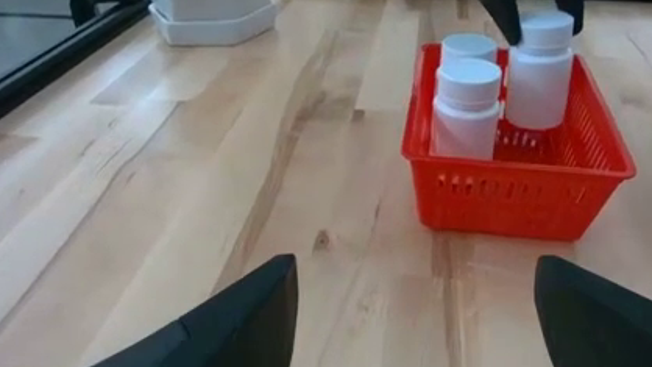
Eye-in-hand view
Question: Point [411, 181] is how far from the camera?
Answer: The distance between the camera and point [411, 181] comes out to 323 millimetres.

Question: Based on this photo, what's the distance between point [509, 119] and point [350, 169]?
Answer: Point [509, 119] and point [350, 169] sit about 110 millimetres from each other.

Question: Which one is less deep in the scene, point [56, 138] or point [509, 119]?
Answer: From the camera's viewpoint, the closer of point [56, 138] and point [509, 119] is point [509, 119].

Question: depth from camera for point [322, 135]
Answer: Along the camera's viewing axis, point [322, 135] is 376 millimetres out.

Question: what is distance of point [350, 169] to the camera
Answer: The distance between the lens and point [350, 169] is 338 millimetres.

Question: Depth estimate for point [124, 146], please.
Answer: From the lens, point [124, 146] is about 377 millimetres away.

